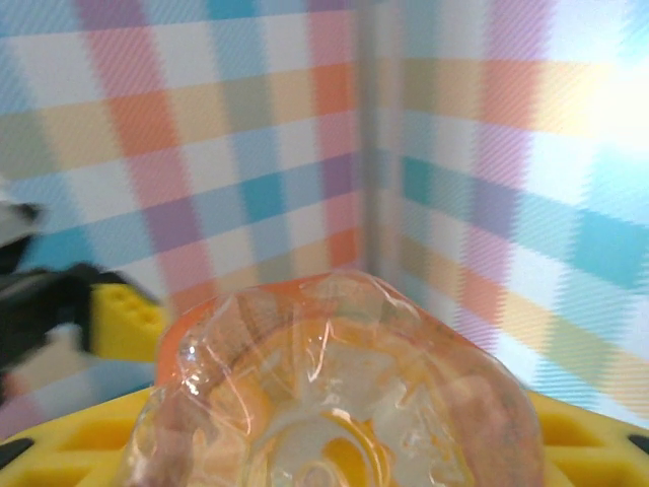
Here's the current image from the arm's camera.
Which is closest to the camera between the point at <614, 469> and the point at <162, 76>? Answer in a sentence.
When the point at <614, 469> and the point at <162, 76> are compared by distance to the camera, the closer is the point at <614, 469>.
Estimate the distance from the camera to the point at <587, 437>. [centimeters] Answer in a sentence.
The point at <587, 437> lies at roughly 6.5 centimeters from the camera.
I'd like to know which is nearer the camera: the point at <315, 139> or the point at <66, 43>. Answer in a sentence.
Between the point at <66, 43> and the point at <315, 139>, the nearer to the camera turns out to be the point at <66, 43>.
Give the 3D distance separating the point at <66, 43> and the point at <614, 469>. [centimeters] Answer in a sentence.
The 3D distance between the point at <66, 43> and the point at <614, 469> comes to 67.6 centimeters.
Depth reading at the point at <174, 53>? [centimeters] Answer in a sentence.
The depth at the point at <174, 53> is 59.6 centimeters.
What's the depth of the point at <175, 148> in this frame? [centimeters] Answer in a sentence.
The depth of the point at <175, 148> is 64.9 centimeters.
